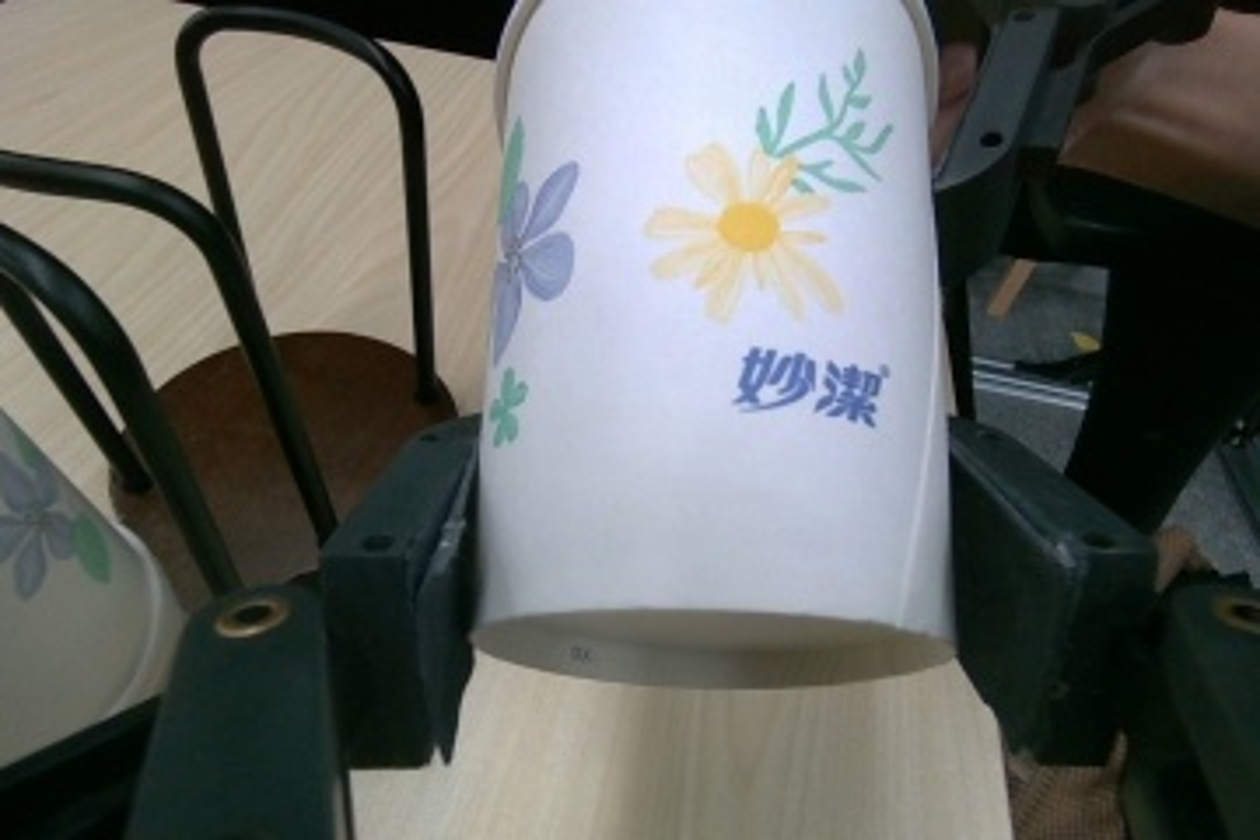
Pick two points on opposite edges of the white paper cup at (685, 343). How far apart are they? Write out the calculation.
Physical span ≈ 4.5 cm
Edge pixels: (491, 343), (939, 343)
Apparent span = 939 - 491 = 448 px
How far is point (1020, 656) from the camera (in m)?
0.067
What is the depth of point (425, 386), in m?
0.261
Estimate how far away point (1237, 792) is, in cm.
4.8
